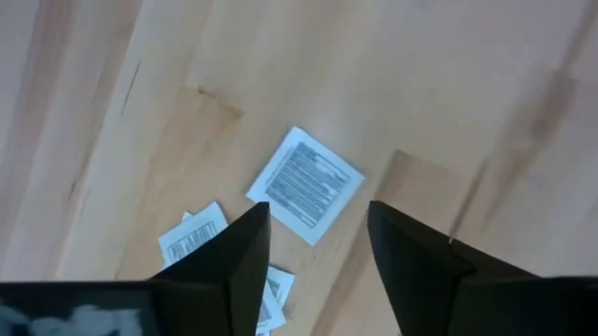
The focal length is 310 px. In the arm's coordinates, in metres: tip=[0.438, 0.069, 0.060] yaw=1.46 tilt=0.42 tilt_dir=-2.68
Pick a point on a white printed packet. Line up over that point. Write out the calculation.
White printed packet: pixel (308, 182)
Spot straight below the gripper: (342, 200)
Gap right in the image ~ -0.019 m
Gap up in the image ~ 0.010 m
Image right, in the arm's axes = (cos(yaw), sin(yaw)) = (cos(1.46), sin(1.46)) = (0.111, 0.994)
Image up, in the arm's axes = (-sin(yaw), cos(yaw)) = (-0.994, 0.111)
Move = gap right * image right + gap up * image up = -0.019 * (0.111, 0.994) + 0.010 * (-0.994, 0.111) = (-0.012, -0.018) m
Goal = tip + move = (0.438, 0.069) + (-0.012, -0.018) = (0.426, 0.051) m
Length of the move = sqrt((-0.012)**2 + (-0.018)**2) = 0.022 m
Lined up already (within 0.02 m)? 0.022 >= 0.02, so no
